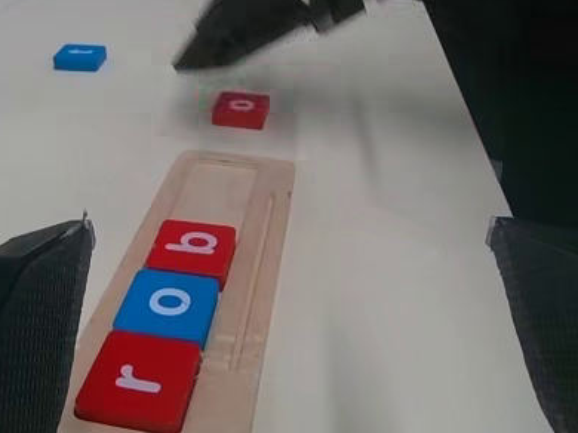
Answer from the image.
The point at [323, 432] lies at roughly 184 millimetres from the camera.
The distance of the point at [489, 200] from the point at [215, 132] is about 151 millimetres.
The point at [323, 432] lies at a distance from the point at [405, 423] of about 26 millimetres.
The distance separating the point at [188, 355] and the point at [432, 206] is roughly 157 millimetres.
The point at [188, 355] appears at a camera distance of 181 millimetres.
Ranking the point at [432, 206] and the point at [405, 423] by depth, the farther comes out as the point at [432, 206].
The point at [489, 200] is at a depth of 298 millimetres.
